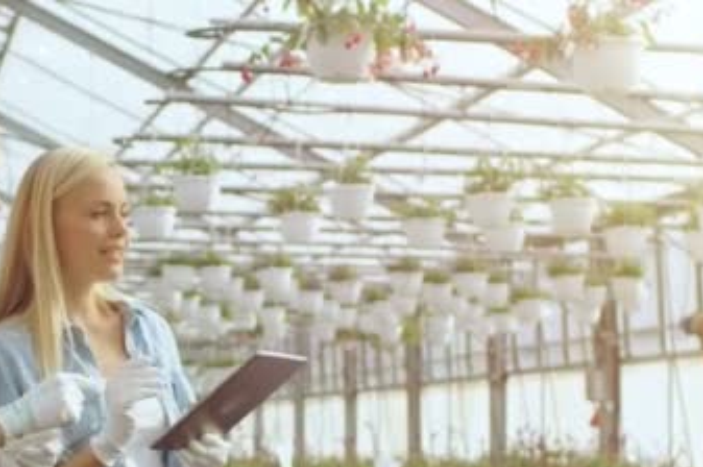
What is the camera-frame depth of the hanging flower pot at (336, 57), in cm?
640.2
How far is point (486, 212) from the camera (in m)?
10.03
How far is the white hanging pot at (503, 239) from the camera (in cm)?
1068.8
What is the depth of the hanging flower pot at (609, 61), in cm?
661.3
